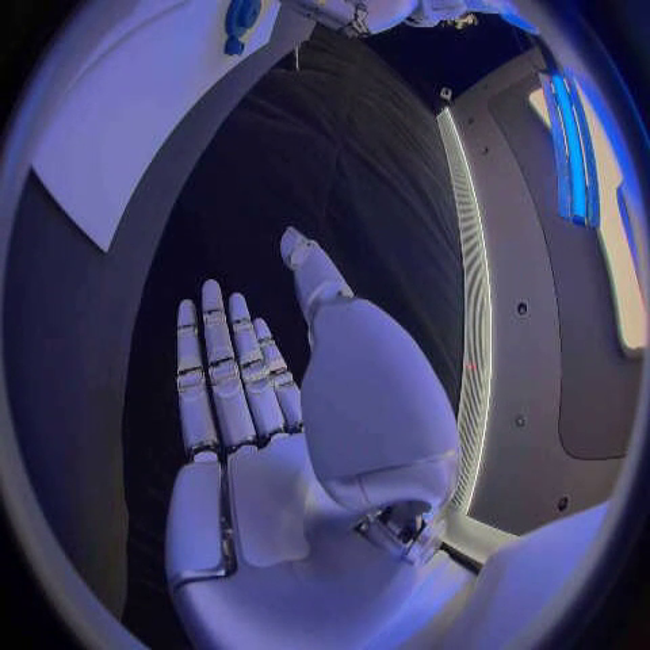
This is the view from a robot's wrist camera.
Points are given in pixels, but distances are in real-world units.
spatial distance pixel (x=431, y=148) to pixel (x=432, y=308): 154.4 centimeters
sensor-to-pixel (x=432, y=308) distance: 102.9 centimeters
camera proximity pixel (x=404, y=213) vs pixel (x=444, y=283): pixel (x=404, y=213)
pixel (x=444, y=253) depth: 118.8 centimeters
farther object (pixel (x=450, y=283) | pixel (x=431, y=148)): pixel (x=431, y=148)
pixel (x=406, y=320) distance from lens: 89.6 centimeters
